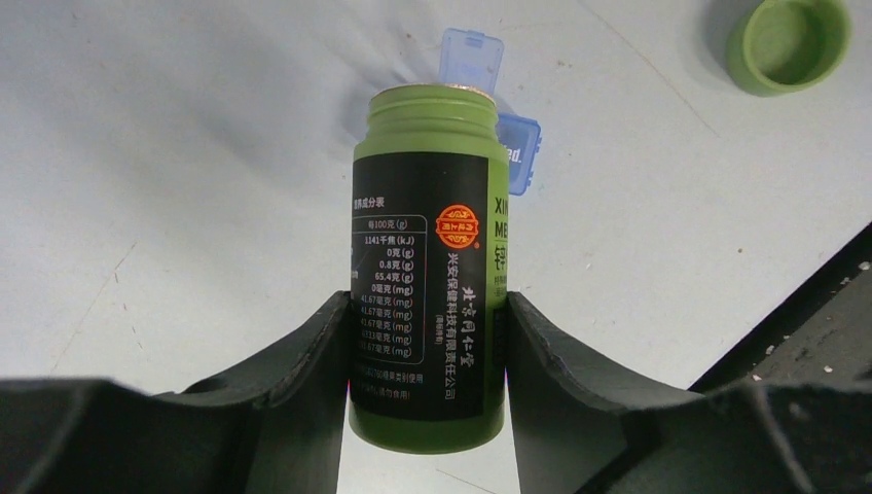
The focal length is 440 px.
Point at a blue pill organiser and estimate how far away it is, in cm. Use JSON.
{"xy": [473, 50], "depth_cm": 24.3}
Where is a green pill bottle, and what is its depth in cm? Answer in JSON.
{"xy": [431, 156], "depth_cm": 12.0}
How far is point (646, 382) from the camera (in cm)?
8.0
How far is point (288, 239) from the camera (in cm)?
26.7
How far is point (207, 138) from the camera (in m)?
0.263
